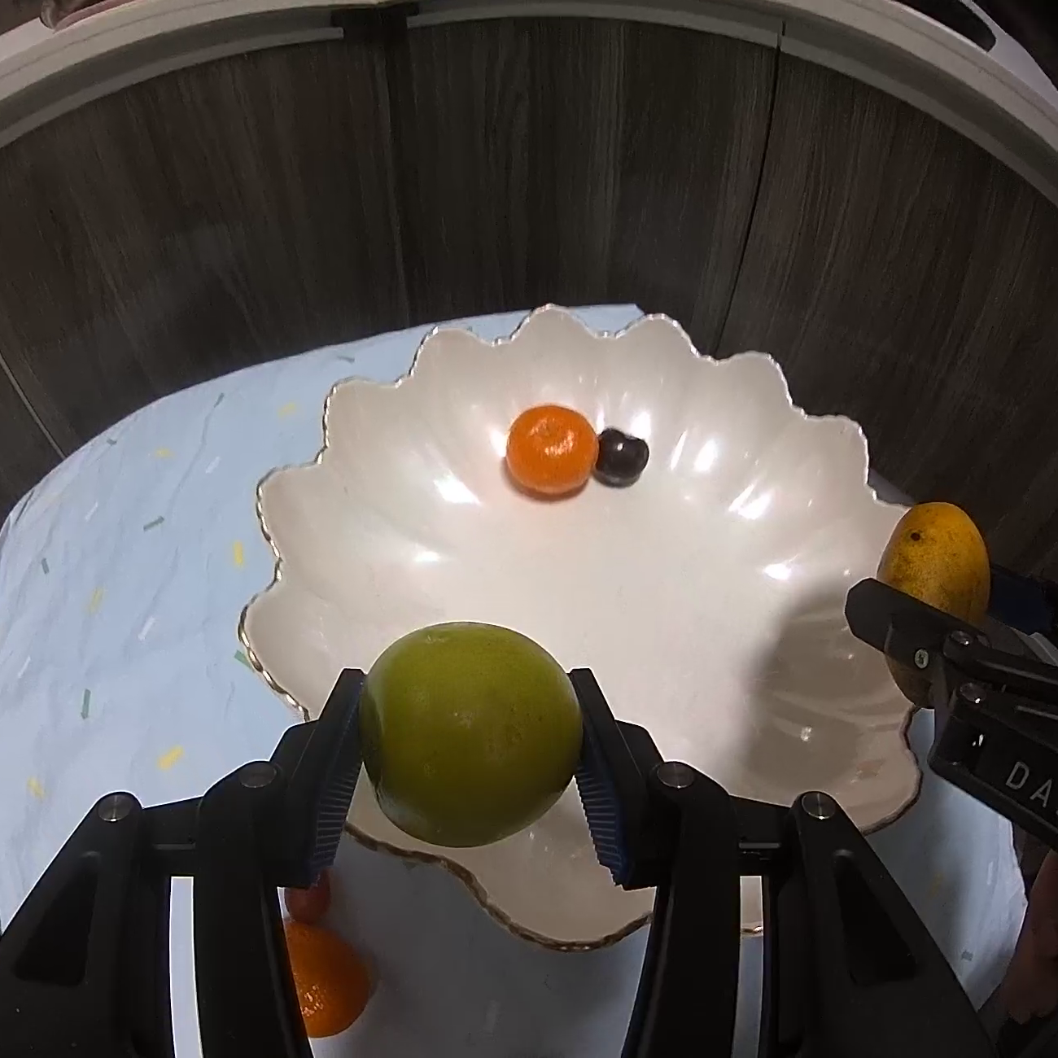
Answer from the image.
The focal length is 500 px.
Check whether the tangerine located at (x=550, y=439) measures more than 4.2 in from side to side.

no

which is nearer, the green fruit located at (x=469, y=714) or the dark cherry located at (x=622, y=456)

That's the green fruit.

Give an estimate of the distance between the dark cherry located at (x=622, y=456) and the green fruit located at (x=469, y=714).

My estimate is 7.6 in.

